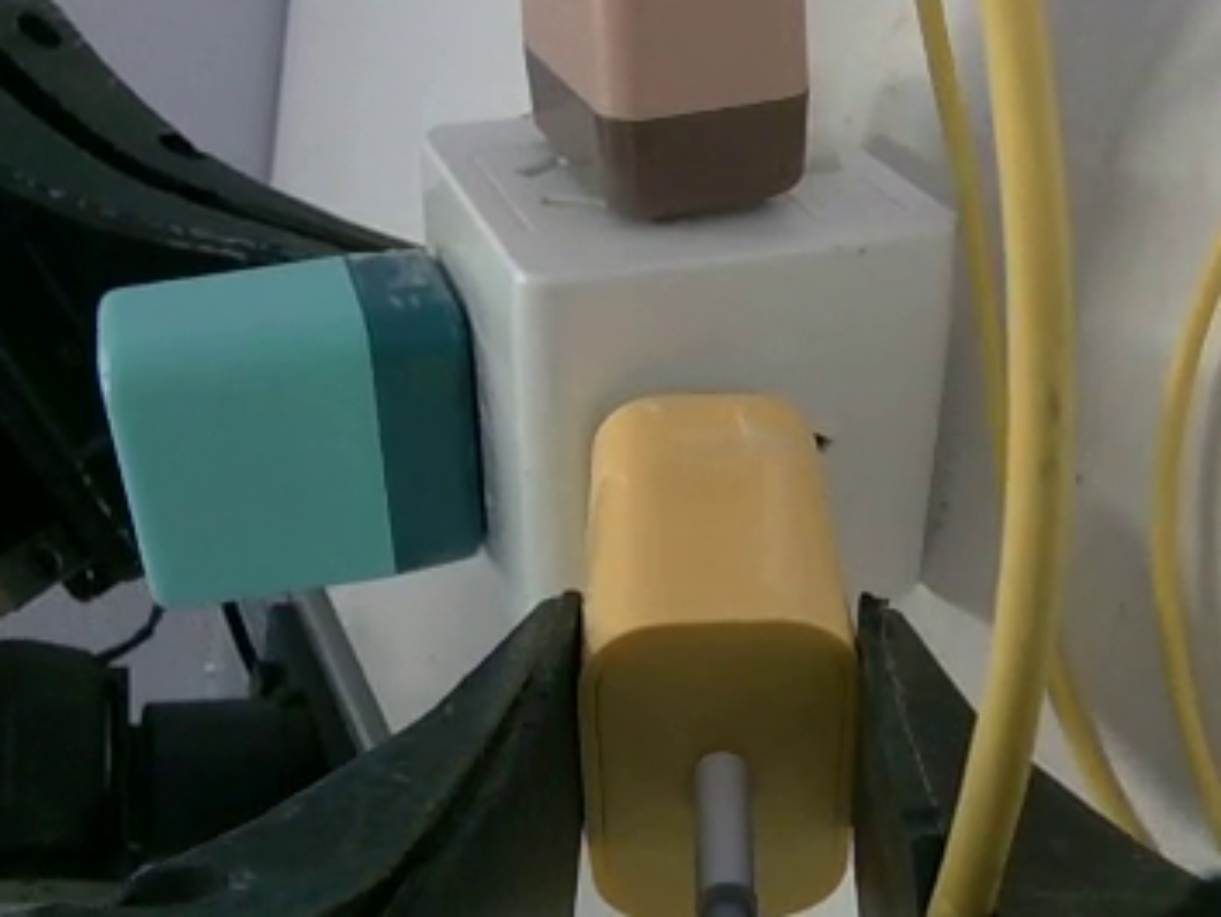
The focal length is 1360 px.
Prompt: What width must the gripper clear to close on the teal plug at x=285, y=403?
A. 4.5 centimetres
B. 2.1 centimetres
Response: A

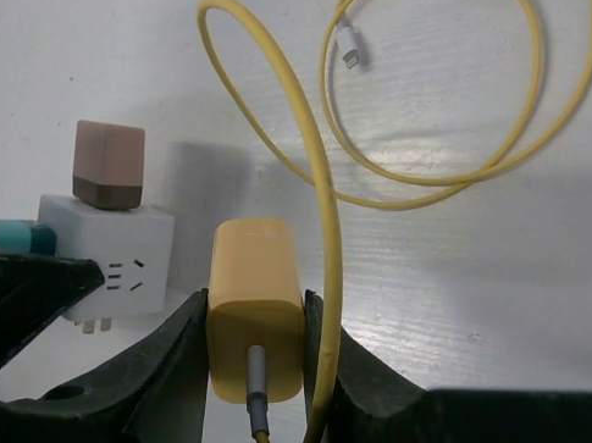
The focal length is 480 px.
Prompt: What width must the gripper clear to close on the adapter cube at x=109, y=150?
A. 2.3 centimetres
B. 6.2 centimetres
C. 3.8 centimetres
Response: C

